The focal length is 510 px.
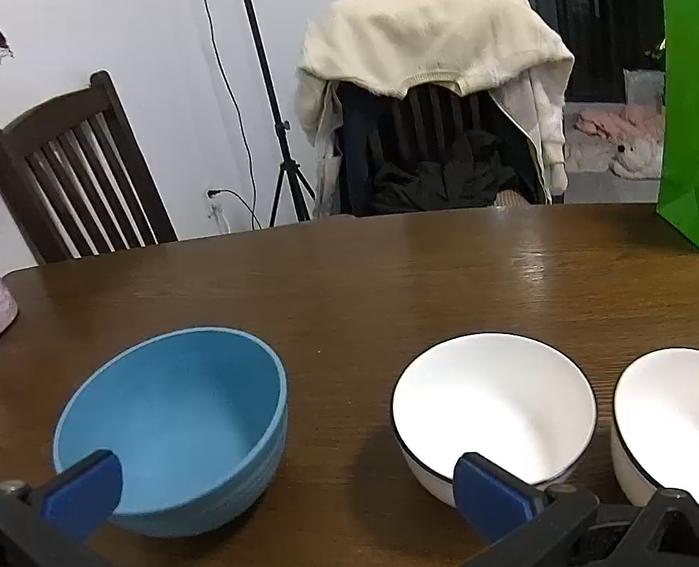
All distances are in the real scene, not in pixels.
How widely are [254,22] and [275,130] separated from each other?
0.373 meters

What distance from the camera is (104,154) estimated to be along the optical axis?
966 millimetres

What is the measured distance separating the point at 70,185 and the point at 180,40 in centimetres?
79.7

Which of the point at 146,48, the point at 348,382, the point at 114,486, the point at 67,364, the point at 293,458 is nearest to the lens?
the point at 114,486

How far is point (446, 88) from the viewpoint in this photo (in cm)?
117.4

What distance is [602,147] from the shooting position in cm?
263.4

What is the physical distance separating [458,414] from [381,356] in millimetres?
107

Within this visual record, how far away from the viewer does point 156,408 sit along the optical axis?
0.332 meters

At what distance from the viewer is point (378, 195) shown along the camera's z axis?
4.005 feet

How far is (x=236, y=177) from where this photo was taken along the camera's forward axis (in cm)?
166.4

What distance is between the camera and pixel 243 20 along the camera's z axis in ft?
4.666

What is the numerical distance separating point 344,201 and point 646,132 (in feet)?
7.822

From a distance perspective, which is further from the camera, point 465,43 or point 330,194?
point 330,194

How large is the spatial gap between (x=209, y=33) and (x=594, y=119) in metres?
2.491

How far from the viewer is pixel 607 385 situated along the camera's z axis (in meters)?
0.332

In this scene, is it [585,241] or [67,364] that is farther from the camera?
[585,241]

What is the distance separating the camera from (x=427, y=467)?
0.761 ft

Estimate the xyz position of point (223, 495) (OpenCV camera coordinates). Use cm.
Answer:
(-6.1, 10.4, 23.0)

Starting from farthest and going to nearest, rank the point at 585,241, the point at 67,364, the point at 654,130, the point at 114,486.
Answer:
1. the point at 654,130
2. the point at 585,241
3. the point at 67,364
4. the point at 114,486

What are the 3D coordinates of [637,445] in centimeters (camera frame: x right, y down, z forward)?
(17.1, 8.8, 25.2)

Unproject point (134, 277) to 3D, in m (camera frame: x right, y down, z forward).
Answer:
(-0.258, -0.010, 0.578)

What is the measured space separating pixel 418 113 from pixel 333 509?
3.616 ft

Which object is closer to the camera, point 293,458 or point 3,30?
point 293,458
